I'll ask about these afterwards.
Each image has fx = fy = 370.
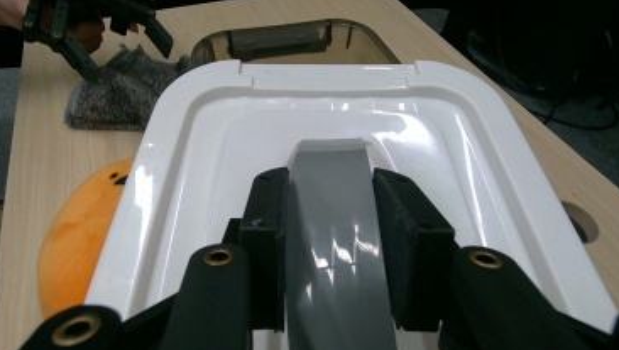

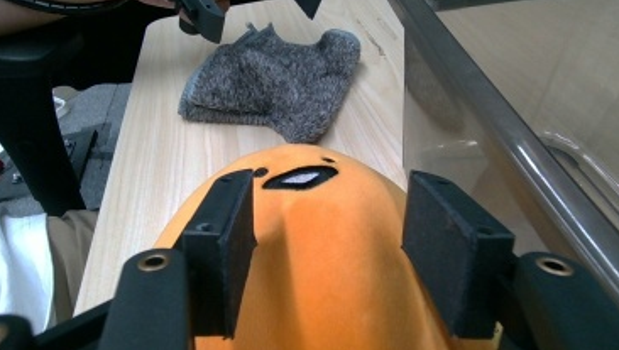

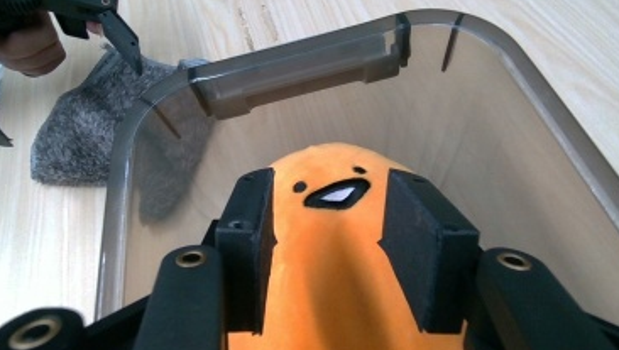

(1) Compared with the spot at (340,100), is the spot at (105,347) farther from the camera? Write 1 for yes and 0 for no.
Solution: 0
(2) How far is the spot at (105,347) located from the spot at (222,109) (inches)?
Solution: 5.0
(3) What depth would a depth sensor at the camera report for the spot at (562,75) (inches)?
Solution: 11.3
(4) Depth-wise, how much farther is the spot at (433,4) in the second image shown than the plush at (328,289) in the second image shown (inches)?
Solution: 5.0
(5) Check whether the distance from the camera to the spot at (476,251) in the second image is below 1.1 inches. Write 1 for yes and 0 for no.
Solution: 0
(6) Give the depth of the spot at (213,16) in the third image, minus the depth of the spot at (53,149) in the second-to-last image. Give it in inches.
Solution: -3.5
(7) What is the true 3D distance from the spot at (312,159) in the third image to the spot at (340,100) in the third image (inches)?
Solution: 1.6
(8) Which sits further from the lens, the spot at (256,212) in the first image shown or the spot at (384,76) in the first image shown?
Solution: spot at (384,76) in the first image shown
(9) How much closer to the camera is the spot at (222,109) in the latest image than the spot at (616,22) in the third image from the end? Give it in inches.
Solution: 49.2
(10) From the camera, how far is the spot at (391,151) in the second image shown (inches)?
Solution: 11.1
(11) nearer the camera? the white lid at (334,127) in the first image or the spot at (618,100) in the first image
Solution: white lid at (334,127) in the first image
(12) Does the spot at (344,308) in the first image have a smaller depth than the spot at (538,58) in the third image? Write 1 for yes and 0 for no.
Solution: 1
